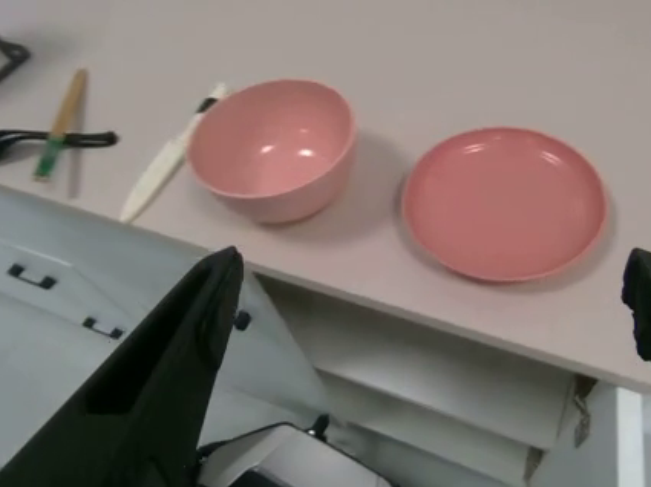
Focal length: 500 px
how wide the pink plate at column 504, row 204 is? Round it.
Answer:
16 centimetres, roughly.
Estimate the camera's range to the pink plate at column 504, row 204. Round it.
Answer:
About 42 centimetres from the camera.
